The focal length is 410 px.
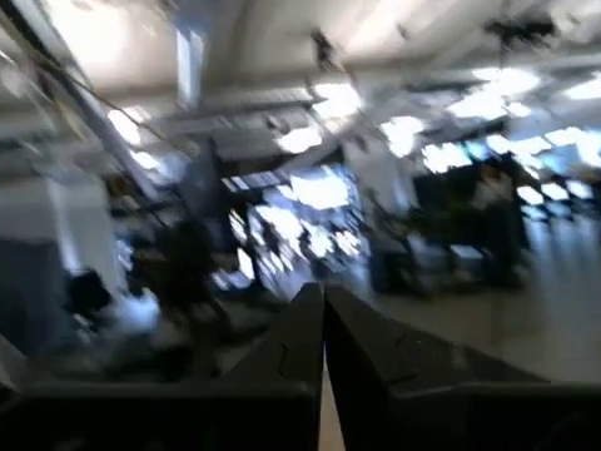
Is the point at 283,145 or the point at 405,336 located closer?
the point at 405,336

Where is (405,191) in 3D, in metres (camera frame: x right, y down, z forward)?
(1.184, -0.389, 4.640)

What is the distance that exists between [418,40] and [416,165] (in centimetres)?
133.1

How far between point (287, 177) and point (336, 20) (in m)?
1.92

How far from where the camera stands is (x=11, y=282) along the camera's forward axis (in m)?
3.78

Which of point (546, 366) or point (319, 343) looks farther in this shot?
point (546, 366)

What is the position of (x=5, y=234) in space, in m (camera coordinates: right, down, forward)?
(-3.116, 0.100, 4.126)

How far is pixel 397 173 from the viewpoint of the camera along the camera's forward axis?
4.69 m

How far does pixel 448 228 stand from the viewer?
4.44m

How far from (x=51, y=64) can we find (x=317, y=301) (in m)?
2.78

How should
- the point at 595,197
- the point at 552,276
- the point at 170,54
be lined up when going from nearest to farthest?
the point at 170,54 → the point at 552,276 → the point at 595,197

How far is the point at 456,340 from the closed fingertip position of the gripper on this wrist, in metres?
3.20

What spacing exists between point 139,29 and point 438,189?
10.871 ft

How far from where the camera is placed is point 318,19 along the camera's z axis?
339.1 centimetres

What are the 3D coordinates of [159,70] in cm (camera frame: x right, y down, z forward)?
(-127.1, -139.4, 360.0)

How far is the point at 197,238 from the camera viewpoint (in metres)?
0.63

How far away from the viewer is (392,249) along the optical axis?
181.27 inches

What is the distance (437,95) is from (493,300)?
91.13 inches

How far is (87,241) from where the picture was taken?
14.340 ft

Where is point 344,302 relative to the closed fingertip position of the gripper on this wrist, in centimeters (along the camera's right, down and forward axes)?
(0.4, -0.2, -1.6)

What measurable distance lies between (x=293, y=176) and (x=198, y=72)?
1.75 meters

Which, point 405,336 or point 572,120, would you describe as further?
point 572,120

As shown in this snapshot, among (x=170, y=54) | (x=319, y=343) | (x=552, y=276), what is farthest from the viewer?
(x=552, y=276)

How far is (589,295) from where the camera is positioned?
3.33 m

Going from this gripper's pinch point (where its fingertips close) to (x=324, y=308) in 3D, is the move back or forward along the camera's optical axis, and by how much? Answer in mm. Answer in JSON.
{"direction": "back", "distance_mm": 17}

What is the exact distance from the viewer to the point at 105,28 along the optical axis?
115.59 inches

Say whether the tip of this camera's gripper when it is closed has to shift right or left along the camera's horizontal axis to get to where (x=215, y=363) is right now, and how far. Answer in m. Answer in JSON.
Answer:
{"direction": "left", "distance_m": 0.168}
